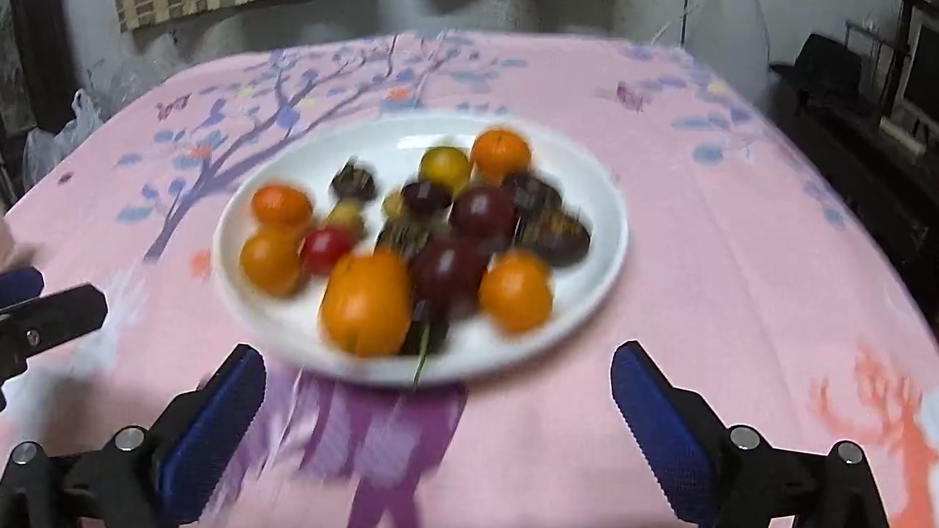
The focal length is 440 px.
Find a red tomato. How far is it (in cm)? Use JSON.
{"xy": [324, 246], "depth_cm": 23.9}
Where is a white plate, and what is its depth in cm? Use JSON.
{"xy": [391, 144], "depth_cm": 36.1}
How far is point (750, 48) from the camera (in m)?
0.913
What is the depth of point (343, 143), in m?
0.352
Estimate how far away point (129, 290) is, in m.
0.254
